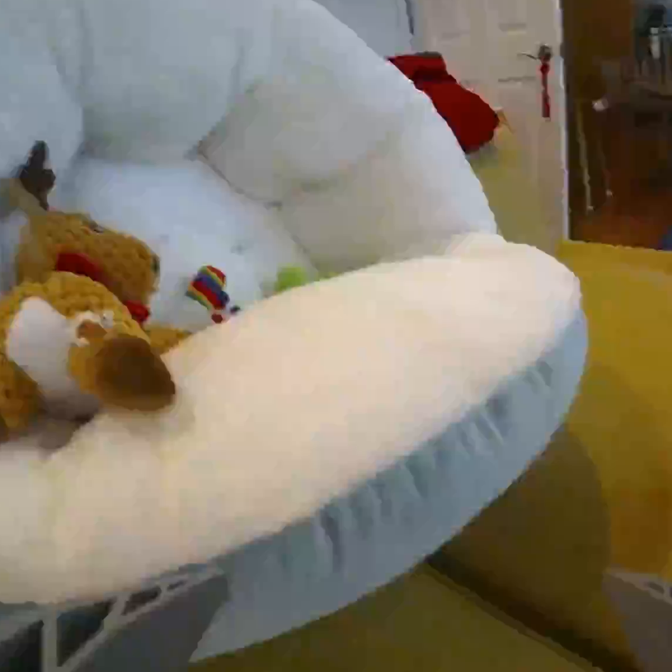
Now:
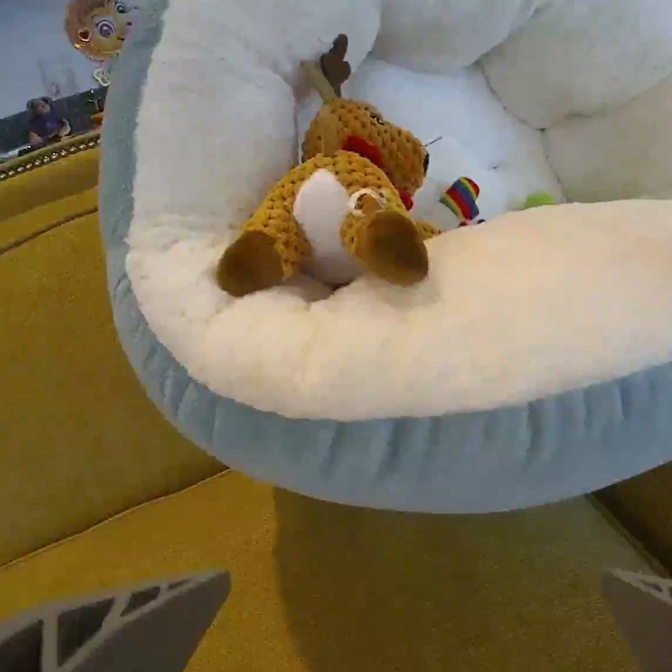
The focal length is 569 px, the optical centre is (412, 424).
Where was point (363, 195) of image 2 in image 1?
[84, 322]
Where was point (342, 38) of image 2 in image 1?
[40, 146]
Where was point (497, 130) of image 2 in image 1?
[234, 211]
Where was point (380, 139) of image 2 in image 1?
[99, 250]
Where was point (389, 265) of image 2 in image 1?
[129, 394]
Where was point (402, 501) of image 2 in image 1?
[211, 651]
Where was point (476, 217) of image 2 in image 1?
[227, 305]
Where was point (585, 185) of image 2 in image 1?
[332, 250]
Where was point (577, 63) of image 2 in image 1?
[299, 136]
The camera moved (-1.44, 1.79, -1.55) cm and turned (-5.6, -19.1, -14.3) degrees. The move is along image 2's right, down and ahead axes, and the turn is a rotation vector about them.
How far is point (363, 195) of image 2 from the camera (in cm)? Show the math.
Same point in image 1: (84, 322)
Lens distortion: too large to triangulate
Depth ≈ 24.3 cm
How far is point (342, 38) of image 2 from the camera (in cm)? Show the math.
Same point in image 1: (40, 146)
Lens distortion: too large to triangulate
Depth ≈ 32.0 cm
